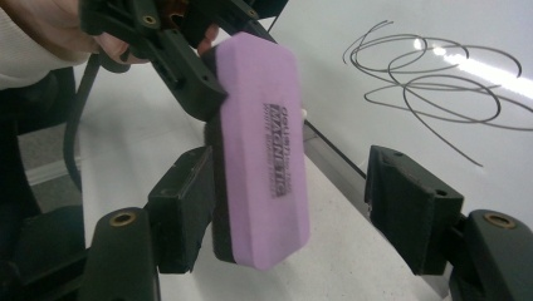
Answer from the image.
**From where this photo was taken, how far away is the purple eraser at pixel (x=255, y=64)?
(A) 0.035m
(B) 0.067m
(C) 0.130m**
(C) 0.130m

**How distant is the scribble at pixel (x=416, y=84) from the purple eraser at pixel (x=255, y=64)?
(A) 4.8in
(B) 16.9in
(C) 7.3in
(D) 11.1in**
(A) 4.8in

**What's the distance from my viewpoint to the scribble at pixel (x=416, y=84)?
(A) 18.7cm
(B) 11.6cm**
(A) 18.7cm

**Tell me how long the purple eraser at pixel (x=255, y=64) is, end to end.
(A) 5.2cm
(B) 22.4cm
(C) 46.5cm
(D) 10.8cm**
(D) 10.8cm

